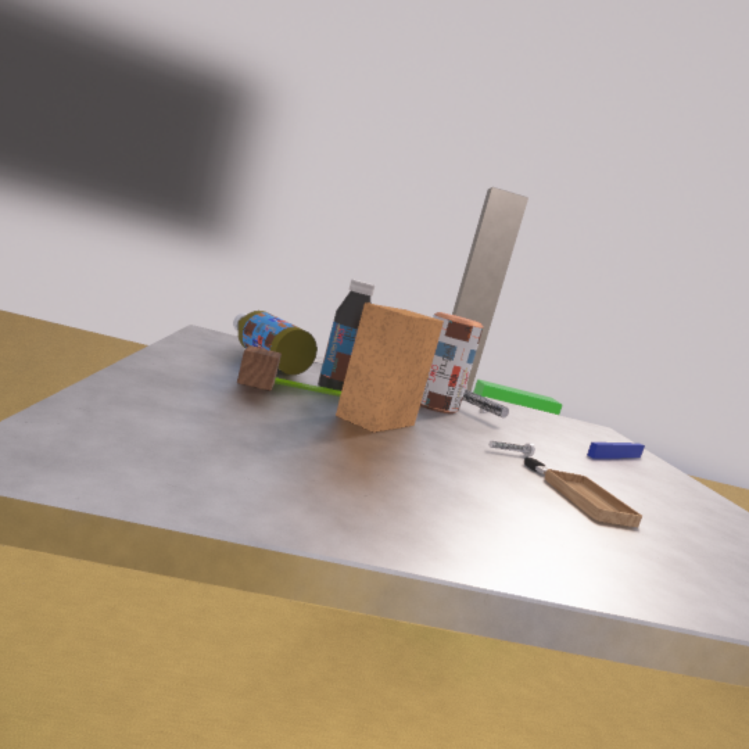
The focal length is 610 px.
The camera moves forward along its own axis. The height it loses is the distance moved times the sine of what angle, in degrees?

10

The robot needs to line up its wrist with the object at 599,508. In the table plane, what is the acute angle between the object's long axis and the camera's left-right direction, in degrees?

77

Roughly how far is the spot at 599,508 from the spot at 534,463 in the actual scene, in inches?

4

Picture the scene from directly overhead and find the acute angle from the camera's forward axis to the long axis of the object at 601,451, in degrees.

48

